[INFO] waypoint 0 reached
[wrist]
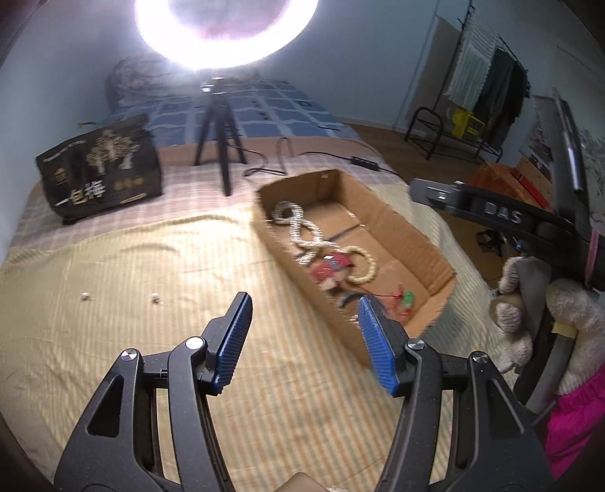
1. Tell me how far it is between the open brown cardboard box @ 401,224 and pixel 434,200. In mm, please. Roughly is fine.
185
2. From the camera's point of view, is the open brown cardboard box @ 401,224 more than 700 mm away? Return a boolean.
False
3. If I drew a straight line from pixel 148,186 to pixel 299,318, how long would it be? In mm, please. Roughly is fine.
322
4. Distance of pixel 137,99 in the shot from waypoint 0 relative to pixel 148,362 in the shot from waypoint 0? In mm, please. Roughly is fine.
1168
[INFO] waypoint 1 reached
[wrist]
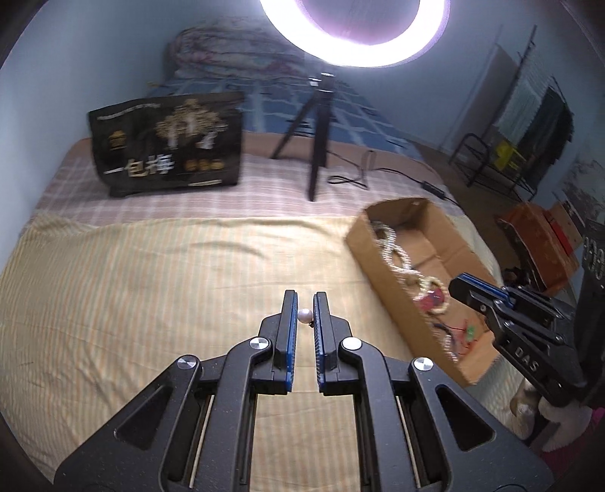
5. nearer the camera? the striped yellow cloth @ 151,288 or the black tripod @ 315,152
striped yellow cloth
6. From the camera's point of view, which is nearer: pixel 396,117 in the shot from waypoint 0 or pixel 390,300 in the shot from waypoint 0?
pixel 390,300 in the shot from waypoint 0
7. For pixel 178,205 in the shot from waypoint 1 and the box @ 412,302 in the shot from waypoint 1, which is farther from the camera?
pixel 178,205 in the shot from waypoint 1
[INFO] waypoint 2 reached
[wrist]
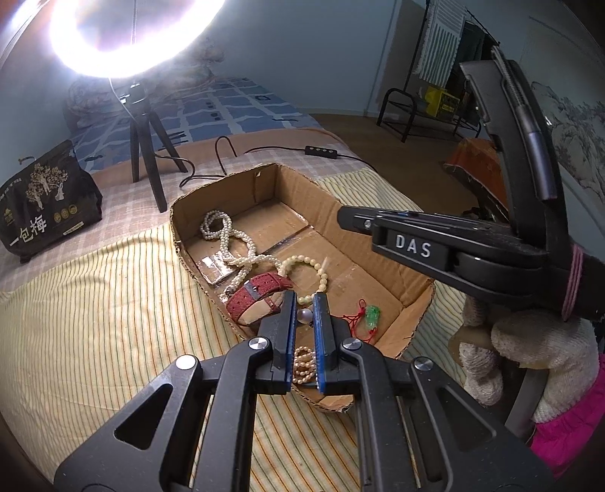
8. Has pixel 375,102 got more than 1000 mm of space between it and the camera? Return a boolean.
True
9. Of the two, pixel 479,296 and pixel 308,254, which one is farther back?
pixel 308,254
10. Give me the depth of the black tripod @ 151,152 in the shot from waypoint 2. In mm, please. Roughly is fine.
278
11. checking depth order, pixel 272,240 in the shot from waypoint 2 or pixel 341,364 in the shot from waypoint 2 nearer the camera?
pixel 341,364 in the shot from waypoint 2
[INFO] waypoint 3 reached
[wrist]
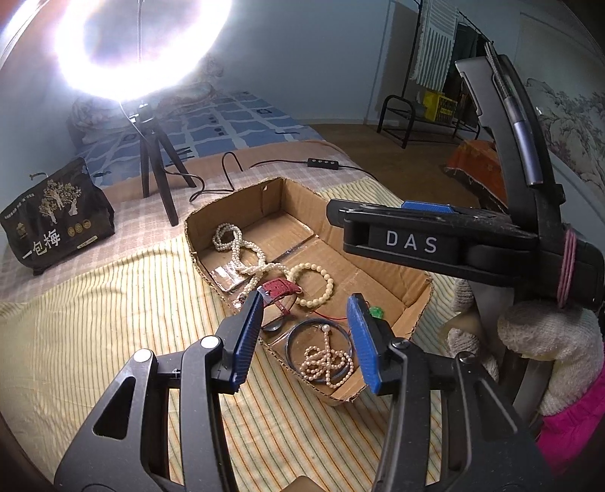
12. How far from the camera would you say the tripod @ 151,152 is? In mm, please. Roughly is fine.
290
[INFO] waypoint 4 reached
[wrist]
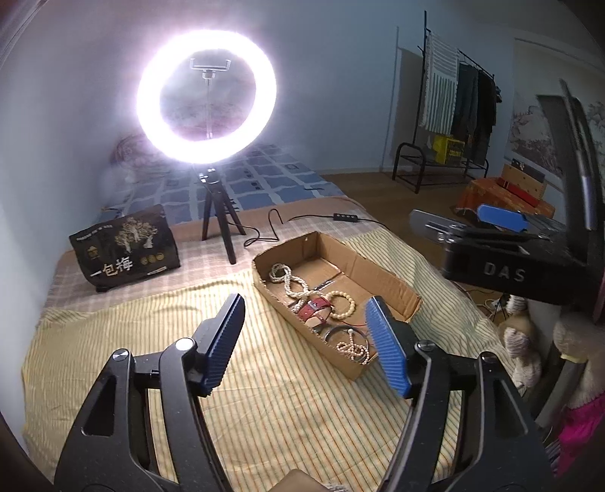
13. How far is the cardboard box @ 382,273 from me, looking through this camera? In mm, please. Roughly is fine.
395
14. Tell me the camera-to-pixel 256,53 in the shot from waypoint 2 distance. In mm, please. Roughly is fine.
1171
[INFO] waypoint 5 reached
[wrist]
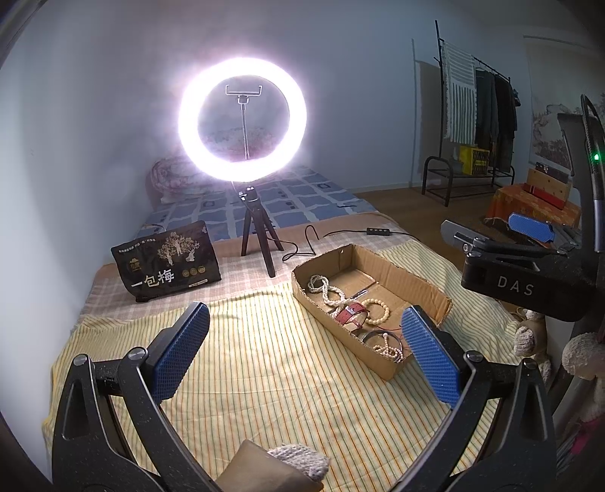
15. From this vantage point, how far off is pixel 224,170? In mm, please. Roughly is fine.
441
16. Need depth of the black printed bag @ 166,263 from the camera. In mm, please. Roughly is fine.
451
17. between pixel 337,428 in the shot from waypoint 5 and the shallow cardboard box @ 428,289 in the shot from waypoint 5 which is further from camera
shallow cardboard box @ 428,289 in the shot from waypoint 5
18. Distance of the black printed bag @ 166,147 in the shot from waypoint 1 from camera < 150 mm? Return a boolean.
False
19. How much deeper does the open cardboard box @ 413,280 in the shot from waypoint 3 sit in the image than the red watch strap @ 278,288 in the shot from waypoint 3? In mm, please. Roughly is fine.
39
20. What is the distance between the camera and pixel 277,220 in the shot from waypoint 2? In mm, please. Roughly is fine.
315
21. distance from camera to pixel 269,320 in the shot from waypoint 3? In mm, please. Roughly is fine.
232
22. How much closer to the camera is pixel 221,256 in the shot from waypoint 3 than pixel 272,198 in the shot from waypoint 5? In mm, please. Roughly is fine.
766
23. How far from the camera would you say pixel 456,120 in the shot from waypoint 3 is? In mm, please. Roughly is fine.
2078
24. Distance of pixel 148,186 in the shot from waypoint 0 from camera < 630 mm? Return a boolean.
True
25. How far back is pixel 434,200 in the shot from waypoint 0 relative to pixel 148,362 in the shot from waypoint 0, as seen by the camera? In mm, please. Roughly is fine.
82
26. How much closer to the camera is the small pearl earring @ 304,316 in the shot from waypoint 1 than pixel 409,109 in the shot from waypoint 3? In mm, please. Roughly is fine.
1648
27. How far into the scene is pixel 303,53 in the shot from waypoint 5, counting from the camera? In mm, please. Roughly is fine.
1358
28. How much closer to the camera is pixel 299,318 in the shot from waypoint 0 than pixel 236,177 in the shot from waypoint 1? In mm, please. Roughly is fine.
87
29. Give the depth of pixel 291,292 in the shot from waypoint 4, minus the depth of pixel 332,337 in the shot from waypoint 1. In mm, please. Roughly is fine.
320
